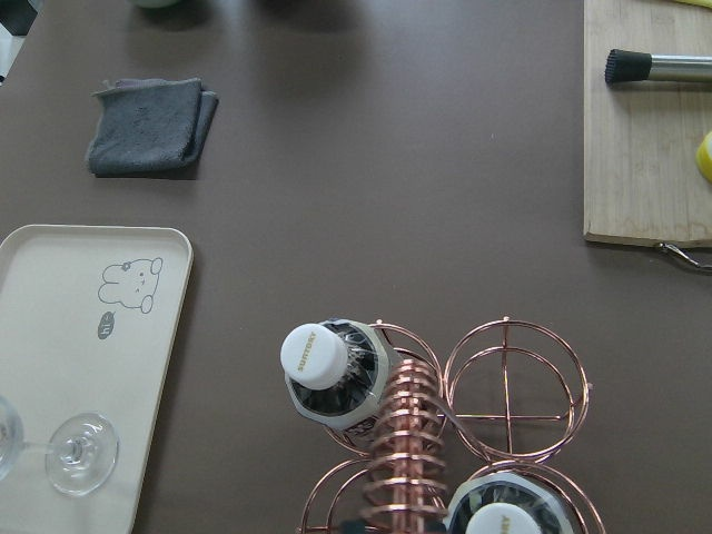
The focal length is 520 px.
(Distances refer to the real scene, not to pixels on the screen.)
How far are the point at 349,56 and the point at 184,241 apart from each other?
286 mm

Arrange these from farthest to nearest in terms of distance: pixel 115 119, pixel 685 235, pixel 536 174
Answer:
pixel 115 119 > pixel 536 174 > pixel 685 235

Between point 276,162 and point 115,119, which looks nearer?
point 276,162

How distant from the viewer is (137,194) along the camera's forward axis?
568mm

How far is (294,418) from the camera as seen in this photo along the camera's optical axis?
0.45 metres

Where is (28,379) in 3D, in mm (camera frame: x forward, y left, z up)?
(501, 319, -107)

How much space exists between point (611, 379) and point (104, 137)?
579 millimetres

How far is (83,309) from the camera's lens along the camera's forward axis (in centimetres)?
52.3

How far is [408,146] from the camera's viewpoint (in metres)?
0.54

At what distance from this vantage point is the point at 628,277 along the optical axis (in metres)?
0.46

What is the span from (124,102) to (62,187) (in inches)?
4.78

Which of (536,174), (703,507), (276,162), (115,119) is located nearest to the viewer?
(703,507)

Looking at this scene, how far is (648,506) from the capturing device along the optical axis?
0.39 m

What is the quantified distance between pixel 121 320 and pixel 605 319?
0.45 metres

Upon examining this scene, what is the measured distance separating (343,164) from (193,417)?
0.29 metres

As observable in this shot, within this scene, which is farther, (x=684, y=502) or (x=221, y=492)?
(x=221, y=492)

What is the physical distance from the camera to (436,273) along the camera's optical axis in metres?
0.48

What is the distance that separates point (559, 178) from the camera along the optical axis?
0.50m

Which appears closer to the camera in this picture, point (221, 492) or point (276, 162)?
point (221, 492)

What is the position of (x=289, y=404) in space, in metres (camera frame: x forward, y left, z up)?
(0.459, 0.059, -0.119)

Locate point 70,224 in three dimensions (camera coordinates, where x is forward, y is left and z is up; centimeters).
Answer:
(56.5, 31.3, 5.0)

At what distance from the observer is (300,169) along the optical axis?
550 mm

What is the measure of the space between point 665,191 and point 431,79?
263 millimetres
